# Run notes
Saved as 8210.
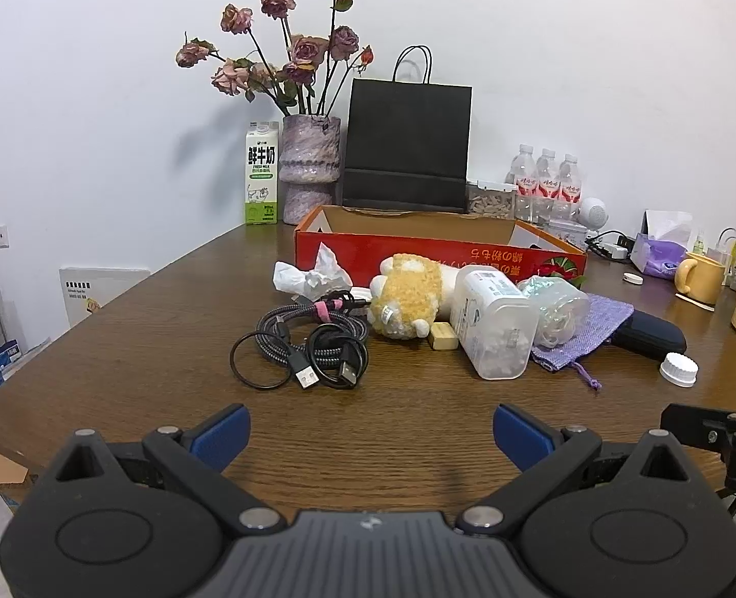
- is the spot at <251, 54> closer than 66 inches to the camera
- Yes.
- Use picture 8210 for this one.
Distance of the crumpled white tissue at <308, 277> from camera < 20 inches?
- Yes.
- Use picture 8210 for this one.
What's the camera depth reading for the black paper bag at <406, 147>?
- 29.3 inches.
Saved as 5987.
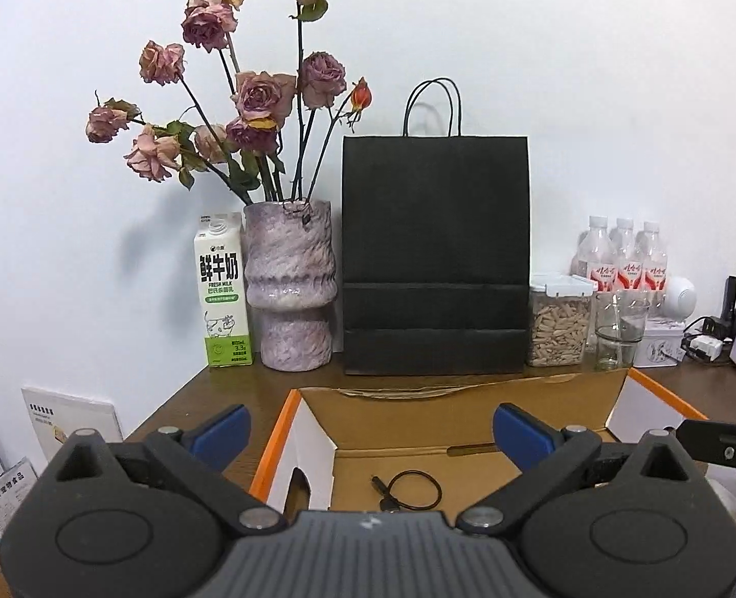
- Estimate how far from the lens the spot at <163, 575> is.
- 1.5 inches.
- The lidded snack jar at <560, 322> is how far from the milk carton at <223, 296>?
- 19.5 inches.
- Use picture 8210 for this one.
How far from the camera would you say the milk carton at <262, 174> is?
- 31.1 inches.
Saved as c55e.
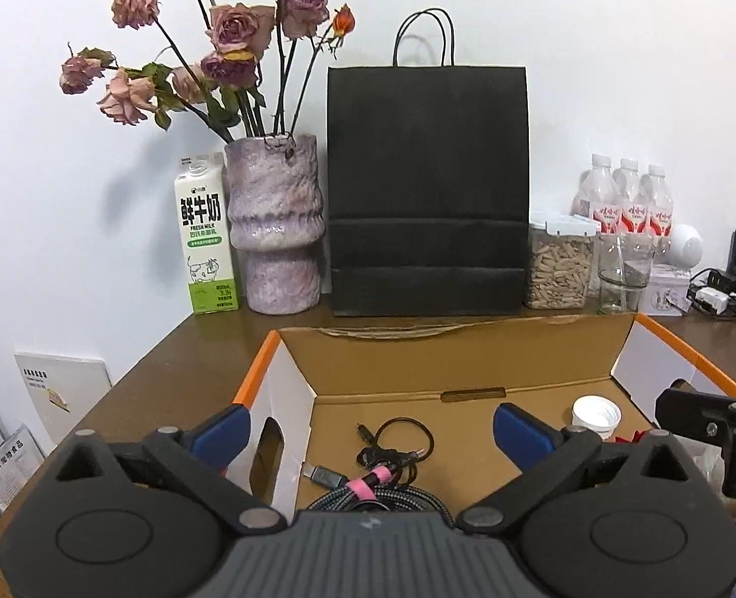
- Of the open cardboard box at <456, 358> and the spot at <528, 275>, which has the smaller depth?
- The open cardboard box at <456, 358>.
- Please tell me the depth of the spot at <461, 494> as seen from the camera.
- 8.6 inches.
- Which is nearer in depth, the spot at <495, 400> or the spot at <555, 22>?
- The spot at <495, 400>.
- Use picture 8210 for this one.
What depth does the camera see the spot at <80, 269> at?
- 39.1 inches.
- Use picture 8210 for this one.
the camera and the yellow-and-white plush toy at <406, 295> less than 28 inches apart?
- Yes.
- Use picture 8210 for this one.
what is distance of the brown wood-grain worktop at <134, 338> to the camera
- 11.7 inches.
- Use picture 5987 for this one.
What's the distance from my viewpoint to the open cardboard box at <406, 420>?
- 12.8 inches.
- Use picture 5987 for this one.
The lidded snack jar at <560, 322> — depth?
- 19.6 inches.
